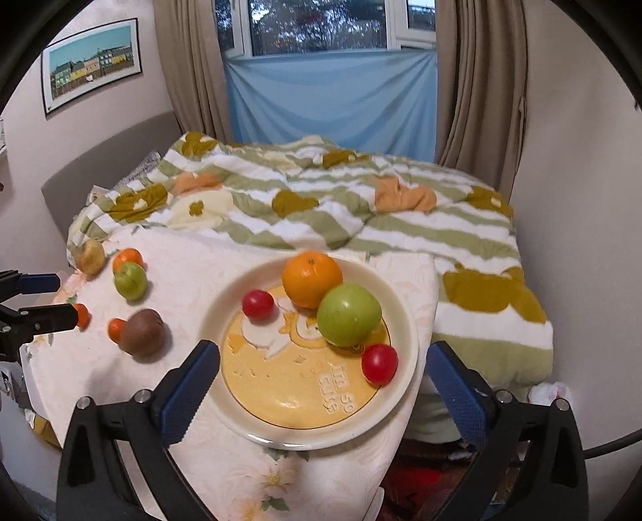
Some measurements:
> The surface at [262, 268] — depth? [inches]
Somewhere near 10.5 inches.
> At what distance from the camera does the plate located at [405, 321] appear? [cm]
I'd say 20.5 centimetres.
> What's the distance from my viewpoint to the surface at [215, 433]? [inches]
Roughly 6.6 inches.
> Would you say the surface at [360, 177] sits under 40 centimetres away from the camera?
no
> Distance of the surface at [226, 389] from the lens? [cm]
18.9 centimetres, roughly.
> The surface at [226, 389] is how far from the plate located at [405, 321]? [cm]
17.0 centimetres
